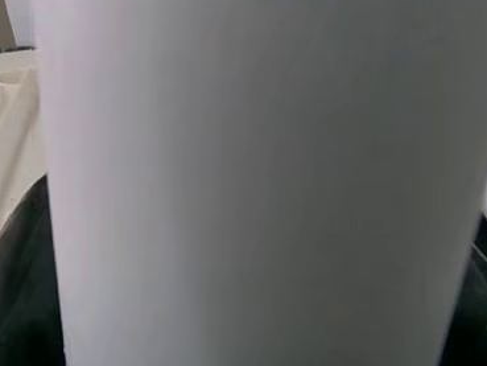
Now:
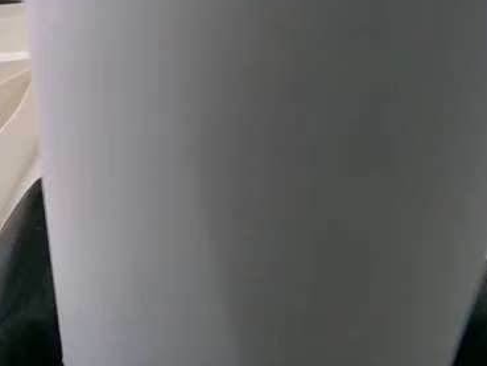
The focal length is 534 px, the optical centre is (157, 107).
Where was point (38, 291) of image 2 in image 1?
on the gripper
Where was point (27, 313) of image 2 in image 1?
on the gripper
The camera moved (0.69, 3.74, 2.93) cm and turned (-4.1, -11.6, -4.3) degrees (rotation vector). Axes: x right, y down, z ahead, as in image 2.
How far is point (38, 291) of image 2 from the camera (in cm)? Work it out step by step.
Match in image 1: it moves with the camera, so can't triangulate
Depth by eye ≈ 6.3 cm
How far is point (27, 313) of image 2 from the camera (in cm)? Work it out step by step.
Match in image 1: it moves with the camera, so can't triangulate
Depth by eye ≈ 6.0 cm
